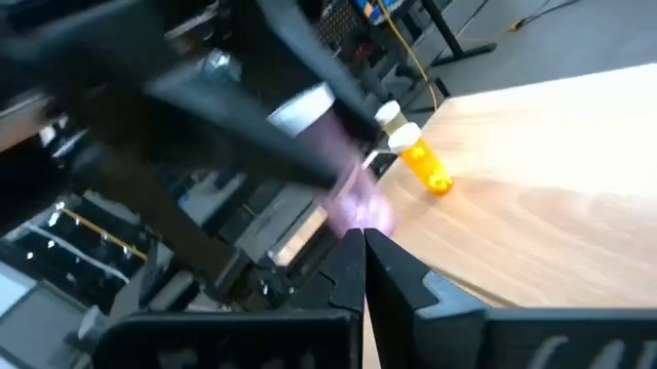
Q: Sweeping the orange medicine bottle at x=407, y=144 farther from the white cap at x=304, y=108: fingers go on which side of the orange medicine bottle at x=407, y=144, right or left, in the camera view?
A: Left.
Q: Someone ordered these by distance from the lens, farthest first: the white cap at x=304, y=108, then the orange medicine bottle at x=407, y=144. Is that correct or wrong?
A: Wrong.
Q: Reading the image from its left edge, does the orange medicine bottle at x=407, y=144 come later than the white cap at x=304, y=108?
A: Yes.
